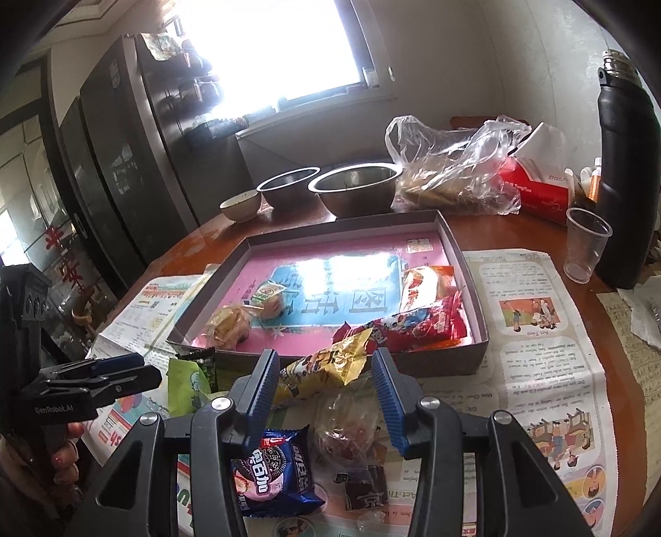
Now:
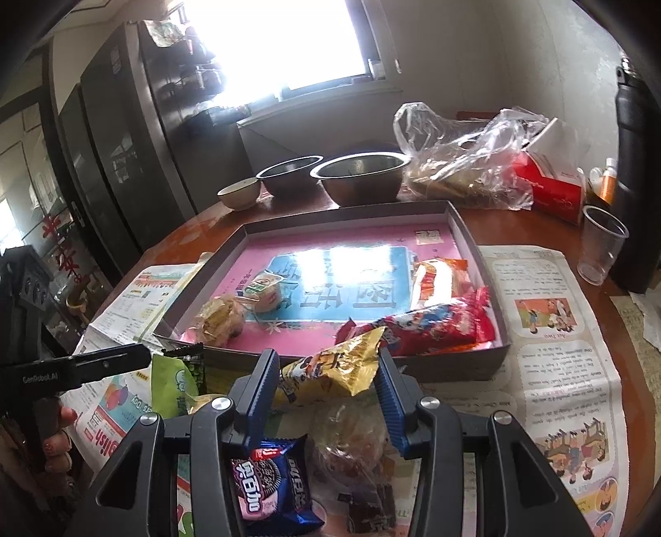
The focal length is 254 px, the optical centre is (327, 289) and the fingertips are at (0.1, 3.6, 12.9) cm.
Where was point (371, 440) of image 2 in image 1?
[363, 425]
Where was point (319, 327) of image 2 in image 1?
[318, 331]
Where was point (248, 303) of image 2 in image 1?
[254, 311]
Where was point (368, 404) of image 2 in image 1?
[361, 395]
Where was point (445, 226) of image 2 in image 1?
[435, 234]
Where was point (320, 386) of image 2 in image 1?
[319, 380]
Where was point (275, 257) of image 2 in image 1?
[277, 268]
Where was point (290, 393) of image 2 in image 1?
[293, 387]
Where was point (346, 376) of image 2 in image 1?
[340, 369]
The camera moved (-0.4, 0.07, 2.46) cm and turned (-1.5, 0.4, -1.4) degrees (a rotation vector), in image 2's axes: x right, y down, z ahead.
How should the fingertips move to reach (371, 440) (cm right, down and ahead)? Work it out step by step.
Match in image 1: (363, 425)
Lens distortion: too large to triangulate
Estimated depth ≈ 11.3 cm
Right of the camera ≈ 2.3 cm
Down from the camera ≈ 7.8 cm
From the fingertips = (right, down, depth) - fingertips = (2.3, 7.8, 11.3) - (0.1, 3.6, 12.9) = (2.2, 4.2, -1.6) cm
Between the fingers? no
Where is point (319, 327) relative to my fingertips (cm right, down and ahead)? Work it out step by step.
Match in image 1: (318, 331)
Lens distortion: small
Without the rotation = (318, 331) rotated by (1.5, -0.4, 1.4) degrees = (315, 324)
Shift in x = 315 - 319 = -4 px, too small to triangulate
Estimated depth ≈ 21.3 cm
Right of the camera = (x - centre x) · depth / focal length = (319 - 327) · 21.3 / 254 = -0.7 cm
Down from the camera = (y - centre y) · depth / focal length = (327 - 289) · 21.3 / 254 = 3.2 cm
From the fingertips = (right, down, depth) - fingertips = (-0.7, 3.2, 21.3) - (0.1, 3.6, 12.9) = (-0.8, -0.4, 8.4) cm
Between the fingers? no
